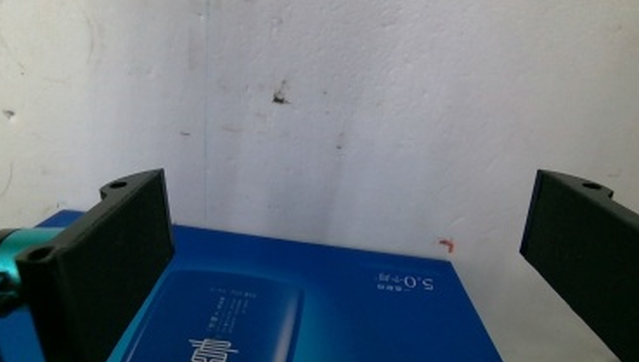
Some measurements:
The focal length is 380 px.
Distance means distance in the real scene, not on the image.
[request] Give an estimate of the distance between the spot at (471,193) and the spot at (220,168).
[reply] They're about 14.8 cm apart.
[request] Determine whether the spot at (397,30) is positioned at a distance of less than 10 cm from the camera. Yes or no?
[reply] No
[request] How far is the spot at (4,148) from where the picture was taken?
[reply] The camera is 21.6 cm from the spot at (4,148).
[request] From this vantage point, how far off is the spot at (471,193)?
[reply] Maybe 22.3 cm.
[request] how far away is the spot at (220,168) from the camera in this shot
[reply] Estimated at 21.9 cm.
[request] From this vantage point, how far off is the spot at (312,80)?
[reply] The camera is 20.1 cm from the spot at (312,80).
